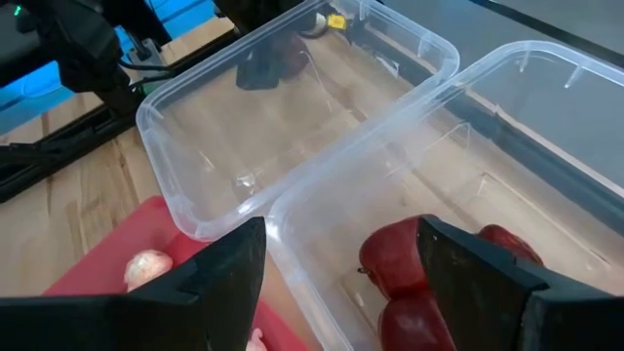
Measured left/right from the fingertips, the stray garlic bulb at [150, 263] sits 19.4 centimeters to the left.
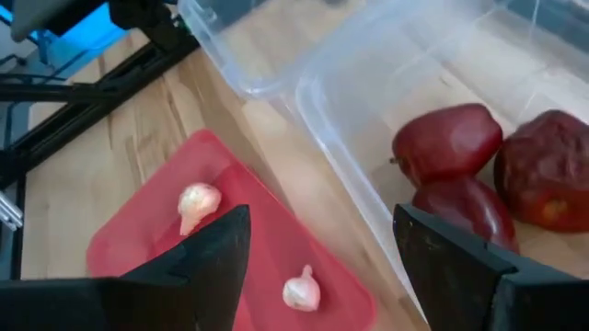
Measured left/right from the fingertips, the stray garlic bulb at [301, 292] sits 1.0 centimeters to the left.
